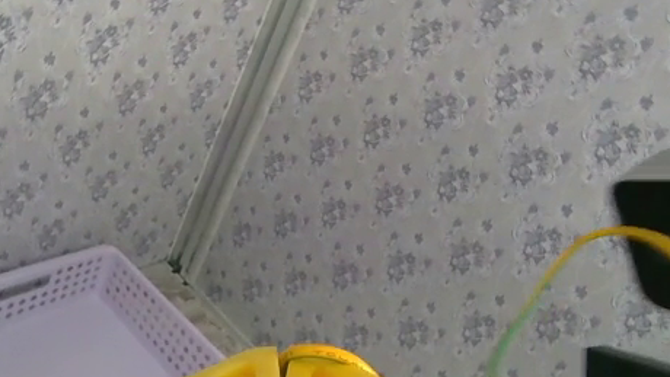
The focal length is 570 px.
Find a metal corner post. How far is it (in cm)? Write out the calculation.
Position in the image: (280, 50)
Endpoints: (258, 34), (294, 49)
Apparent size = sqrt((294 - 258)^2 + (49 - 34)^2) = 39 px
True size: about 5.3 cm
Depth = focal length * true size / apparent size = 570 * 5.3 / 39 = 77.5 cm
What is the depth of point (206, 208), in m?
0.90
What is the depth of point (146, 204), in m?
0.82
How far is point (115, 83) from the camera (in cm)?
64.9
